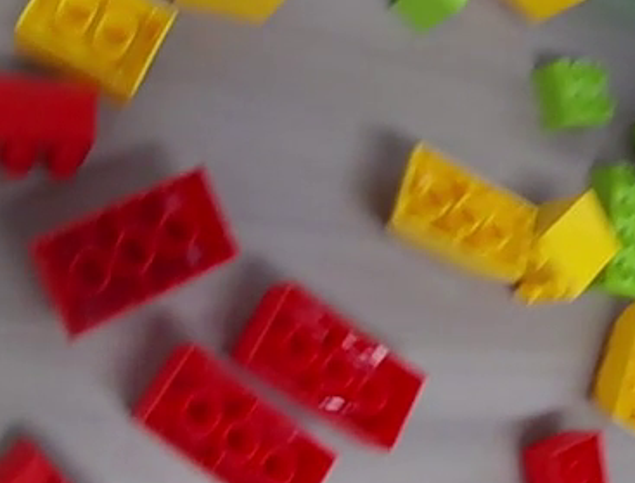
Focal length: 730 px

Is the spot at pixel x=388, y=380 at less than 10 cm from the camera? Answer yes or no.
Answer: No
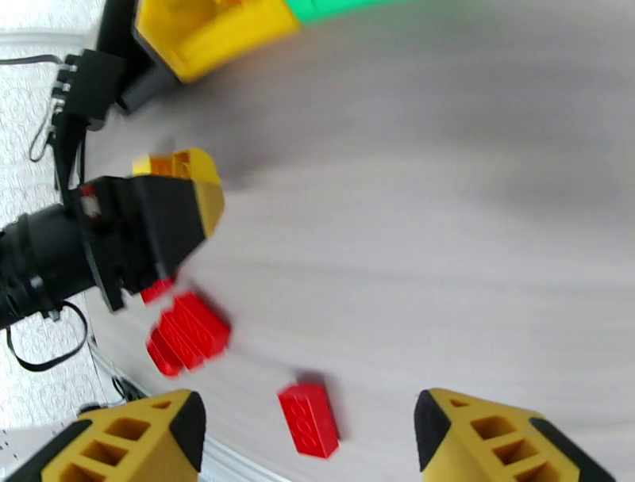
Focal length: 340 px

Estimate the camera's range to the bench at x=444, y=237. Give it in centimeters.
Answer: 17.9 cm
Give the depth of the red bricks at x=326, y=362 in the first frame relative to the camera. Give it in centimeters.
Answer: 25.1 cm
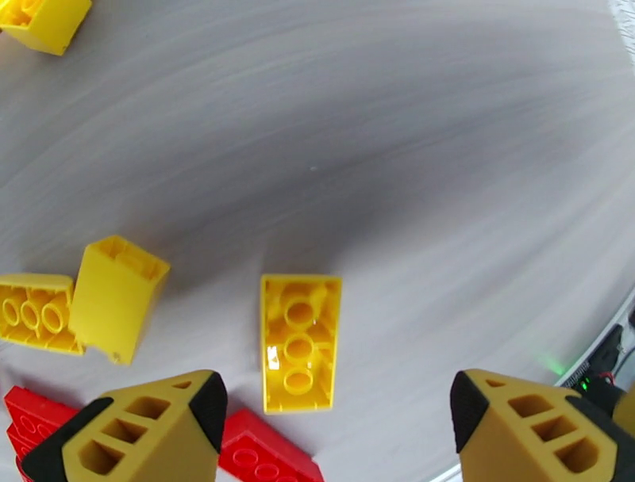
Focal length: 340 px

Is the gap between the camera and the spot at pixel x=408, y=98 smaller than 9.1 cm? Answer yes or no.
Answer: No
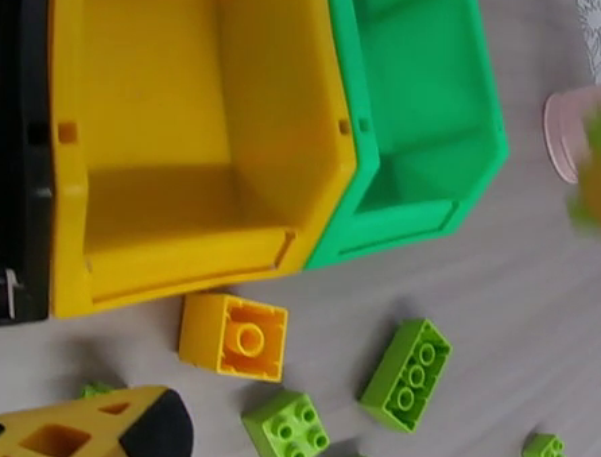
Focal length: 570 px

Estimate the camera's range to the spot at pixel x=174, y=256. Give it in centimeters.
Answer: 21.0 cm
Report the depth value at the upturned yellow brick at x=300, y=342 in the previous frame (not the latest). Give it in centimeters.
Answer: 12.9 cm
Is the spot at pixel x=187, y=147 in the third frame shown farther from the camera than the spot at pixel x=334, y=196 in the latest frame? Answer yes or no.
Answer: No
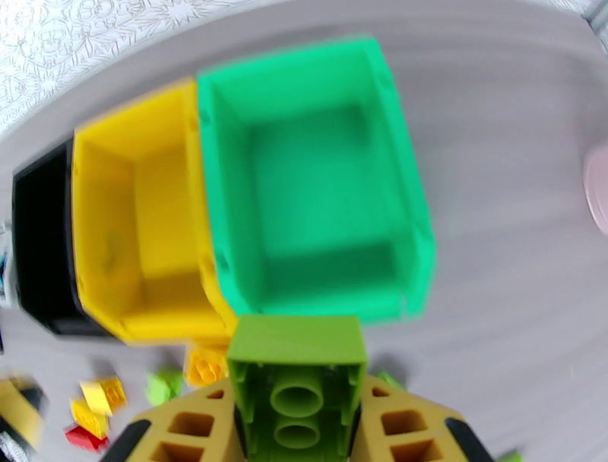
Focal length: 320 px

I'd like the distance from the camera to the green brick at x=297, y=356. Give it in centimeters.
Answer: 6.4 cm
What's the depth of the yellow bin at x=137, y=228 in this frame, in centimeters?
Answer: 26.3 cm
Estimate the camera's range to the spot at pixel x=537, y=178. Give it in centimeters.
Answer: 22.1 cm
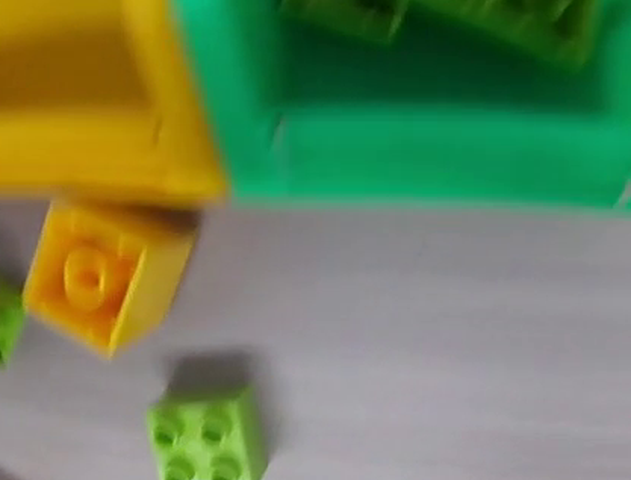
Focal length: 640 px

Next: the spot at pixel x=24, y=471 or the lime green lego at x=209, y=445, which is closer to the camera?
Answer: The lime green lego at x=209, y=445
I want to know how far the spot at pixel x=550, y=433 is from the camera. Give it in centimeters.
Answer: 19.1 cm
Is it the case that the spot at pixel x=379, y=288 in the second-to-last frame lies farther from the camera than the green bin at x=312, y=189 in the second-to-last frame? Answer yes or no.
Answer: No
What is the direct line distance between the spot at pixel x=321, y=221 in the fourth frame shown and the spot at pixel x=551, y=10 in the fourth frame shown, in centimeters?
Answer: 48.3 cm
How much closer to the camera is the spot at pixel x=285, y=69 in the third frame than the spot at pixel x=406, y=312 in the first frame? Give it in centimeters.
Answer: 16.0 cm
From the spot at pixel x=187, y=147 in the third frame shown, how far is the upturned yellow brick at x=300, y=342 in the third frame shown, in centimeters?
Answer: 9.3 cm
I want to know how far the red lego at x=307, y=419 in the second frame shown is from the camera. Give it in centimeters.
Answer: 23.0 cm
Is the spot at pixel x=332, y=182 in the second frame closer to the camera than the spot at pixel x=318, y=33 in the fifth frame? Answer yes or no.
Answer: Yes
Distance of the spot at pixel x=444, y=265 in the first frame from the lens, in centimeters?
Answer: 30.9 cm
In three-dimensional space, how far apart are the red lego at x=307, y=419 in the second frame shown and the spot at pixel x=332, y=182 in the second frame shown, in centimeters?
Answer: 17.5 cm
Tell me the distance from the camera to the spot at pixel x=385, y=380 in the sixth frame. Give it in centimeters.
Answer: 19.9 cm
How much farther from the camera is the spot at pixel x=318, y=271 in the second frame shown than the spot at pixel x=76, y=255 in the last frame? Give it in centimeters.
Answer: 6.4 cm
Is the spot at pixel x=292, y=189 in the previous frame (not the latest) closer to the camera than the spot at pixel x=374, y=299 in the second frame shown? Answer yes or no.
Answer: No
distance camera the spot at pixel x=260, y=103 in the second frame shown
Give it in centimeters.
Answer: 23.6 cm
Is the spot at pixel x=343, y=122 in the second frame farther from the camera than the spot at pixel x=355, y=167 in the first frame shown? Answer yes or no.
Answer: No
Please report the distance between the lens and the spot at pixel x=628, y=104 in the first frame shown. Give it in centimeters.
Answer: 39.3 cm
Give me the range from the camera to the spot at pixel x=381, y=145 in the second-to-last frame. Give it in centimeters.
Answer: 20.7 cm
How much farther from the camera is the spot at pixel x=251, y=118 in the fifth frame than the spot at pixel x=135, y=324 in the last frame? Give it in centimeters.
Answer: 6.4 cm
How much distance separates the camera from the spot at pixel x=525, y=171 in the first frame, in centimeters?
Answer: 34.2 cm
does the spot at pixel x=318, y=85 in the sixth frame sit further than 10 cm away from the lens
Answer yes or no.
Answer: Yes
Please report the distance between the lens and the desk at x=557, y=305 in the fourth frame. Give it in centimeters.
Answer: 49.7 cm
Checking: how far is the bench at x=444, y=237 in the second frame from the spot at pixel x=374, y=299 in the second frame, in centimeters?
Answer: 6.0 cm
